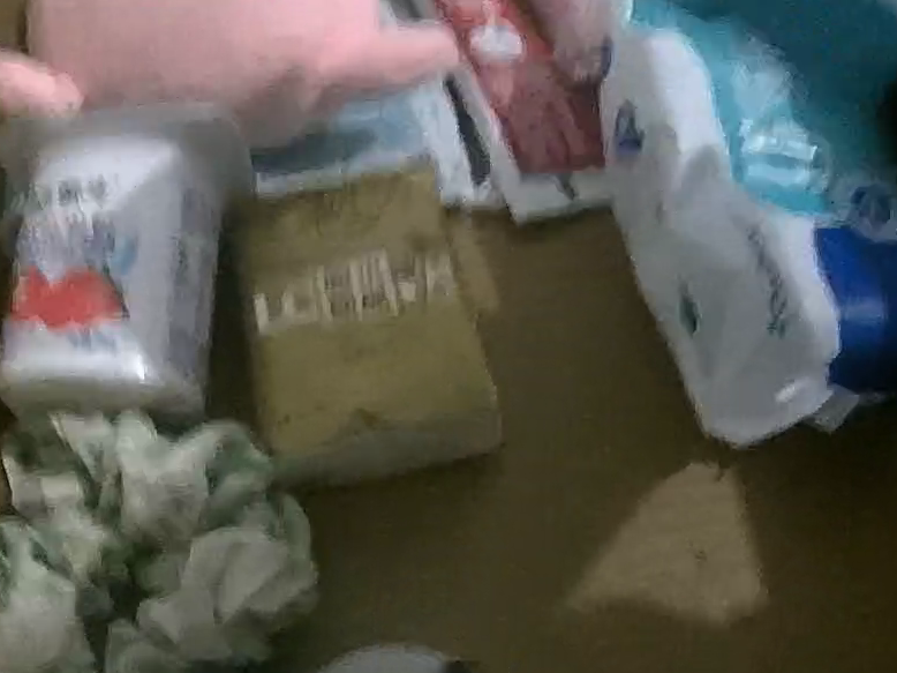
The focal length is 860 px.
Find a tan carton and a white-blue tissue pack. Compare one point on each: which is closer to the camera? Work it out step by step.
Tan carton: pixel (370, 316), depth ≈ 19.1 cm
White-blue tissue pack: pixel (751, 247), depth ≈ 16.7 cm
Compare the depths: 16.7 < 19.1
Closer: white-blue tissue pack
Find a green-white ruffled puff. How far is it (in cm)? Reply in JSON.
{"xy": [140, 570], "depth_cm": 17.1}
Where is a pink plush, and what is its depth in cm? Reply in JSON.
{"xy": [209, 5], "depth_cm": 18.6}
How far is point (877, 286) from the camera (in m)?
0.168
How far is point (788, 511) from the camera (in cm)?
19.2
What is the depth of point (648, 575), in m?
0.190
